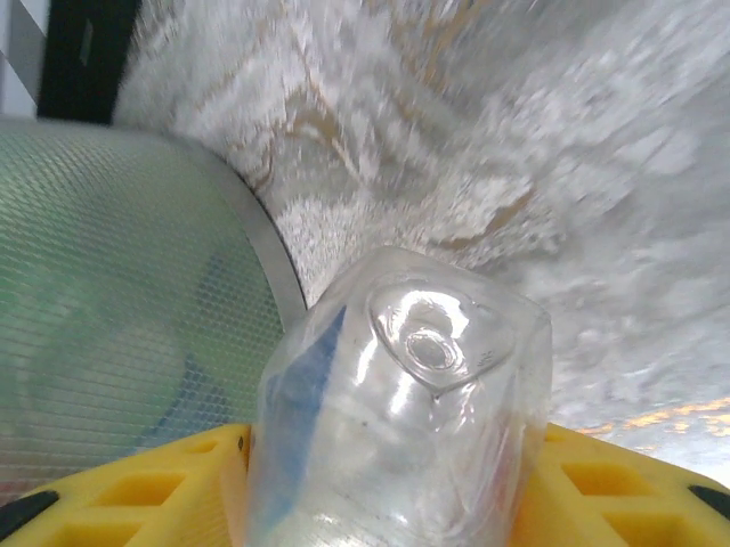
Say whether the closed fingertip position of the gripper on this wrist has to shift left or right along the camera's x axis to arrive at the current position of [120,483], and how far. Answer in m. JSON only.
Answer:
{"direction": "left", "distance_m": 0.039}

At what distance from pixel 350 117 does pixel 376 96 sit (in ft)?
0.045

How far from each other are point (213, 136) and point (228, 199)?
0.045 meters

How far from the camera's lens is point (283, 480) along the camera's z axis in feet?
0.256

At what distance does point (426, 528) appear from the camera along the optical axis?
7.1 cm

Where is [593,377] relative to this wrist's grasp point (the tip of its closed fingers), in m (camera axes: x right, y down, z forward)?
(0.068, -0.004, 0.040)

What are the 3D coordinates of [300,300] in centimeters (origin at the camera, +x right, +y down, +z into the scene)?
(-2.9, 1.2, 19.8)

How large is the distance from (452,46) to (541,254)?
71mm

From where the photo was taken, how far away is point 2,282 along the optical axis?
0.118 m

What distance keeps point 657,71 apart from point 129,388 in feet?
0.561

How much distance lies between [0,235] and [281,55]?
0.118 metres

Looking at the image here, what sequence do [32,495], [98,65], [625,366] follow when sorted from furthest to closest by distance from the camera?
[98,65], [625,366], [32,495]

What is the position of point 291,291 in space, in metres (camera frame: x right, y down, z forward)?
(-0.033, 0.008, 0.196)

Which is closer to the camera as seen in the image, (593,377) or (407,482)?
(407,482)

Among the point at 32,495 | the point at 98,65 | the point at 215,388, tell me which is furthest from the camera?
the point at 98,65

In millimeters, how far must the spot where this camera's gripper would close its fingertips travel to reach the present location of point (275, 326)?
101

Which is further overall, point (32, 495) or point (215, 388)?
point (215, 388)

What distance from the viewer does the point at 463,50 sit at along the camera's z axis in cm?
13.7

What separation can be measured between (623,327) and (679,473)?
2.65 inches

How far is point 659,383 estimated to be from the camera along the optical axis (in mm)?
123

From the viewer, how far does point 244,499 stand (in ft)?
0.274

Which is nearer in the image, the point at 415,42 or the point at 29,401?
the point at 29,401

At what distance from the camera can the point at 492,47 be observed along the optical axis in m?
0.131

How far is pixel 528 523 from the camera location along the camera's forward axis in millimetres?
70

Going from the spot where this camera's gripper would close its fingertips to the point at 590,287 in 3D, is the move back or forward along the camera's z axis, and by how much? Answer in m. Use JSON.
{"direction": "forward", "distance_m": 0.036}

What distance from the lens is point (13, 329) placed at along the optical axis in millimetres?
117

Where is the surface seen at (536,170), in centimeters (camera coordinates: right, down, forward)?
(5.0, -3.1, 13.1)
